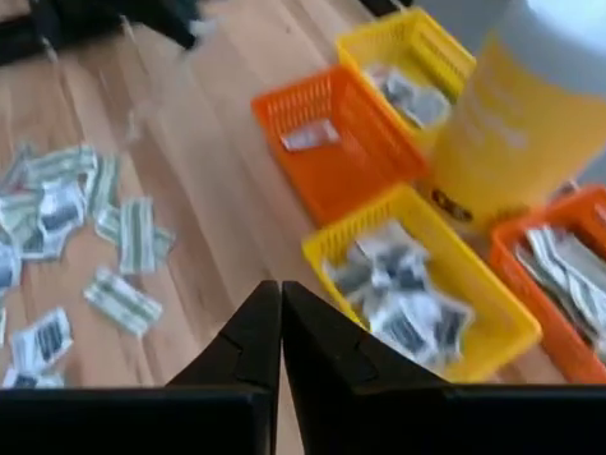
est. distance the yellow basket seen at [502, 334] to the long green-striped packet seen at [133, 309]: 12.3 inches
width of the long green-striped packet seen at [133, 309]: 1.3 inches
